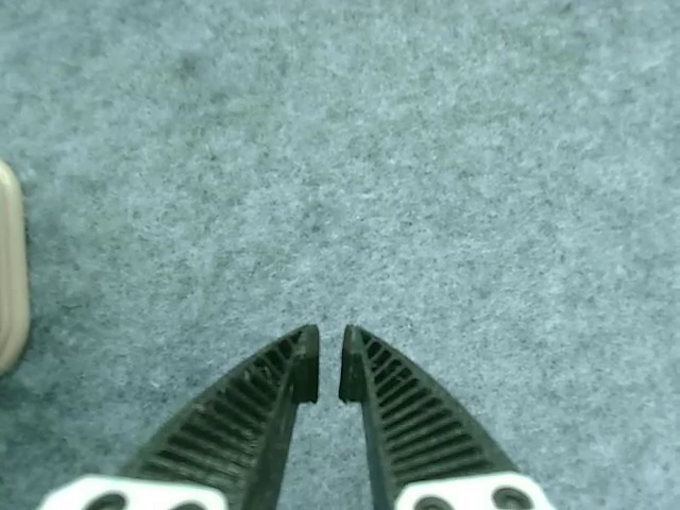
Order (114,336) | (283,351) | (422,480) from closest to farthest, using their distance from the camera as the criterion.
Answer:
(422,480) → (283,351) → (114,336)

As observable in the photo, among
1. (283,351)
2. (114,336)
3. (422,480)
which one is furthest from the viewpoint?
(114,336)

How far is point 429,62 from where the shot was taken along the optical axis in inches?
9.30

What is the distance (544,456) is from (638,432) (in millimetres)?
44

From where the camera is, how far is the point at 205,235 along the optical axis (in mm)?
220

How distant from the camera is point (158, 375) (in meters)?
0.211

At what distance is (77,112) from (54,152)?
0.022 m

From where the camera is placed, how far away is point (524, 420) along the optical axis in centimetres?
21.3

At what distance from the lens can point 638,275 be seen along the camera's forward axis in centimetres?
22.5

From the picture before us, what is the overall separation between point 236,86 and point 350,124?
0.057 metres

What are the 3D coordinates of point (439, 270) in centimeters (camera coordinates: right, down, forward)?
(4.8, 1.0, 22.2)

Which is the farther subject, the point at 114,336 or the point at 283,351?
the point at 114,336

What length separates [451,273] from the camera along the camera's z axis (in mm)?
222

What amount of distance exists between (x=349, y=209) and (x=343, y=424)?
96 mm

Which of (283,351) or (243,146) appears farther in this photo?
(243,146)

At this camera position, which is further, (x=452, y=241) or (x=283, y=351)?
(x=452, y=241)

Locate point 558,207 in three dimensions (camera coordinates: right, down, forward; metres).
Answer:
(0.105, -0.020, 0.228)

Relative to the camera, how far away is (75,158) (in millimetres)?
224

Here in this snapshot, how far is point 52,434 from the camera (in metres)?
0.207

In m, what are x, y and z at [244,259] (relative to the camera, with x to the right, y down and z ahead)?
(-0.041, 0.005, 0.220)

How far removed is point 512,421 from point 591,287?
0.234ft

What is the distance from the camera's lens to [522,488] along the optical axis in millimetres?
75
